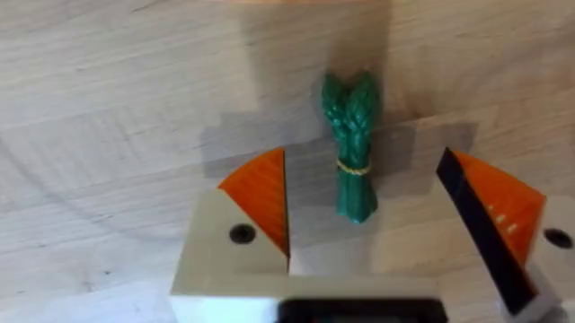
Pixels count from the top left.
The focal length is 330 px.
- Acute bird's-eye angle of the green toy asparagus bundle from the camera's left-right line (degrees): 85
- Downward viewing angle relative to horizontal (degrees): 67
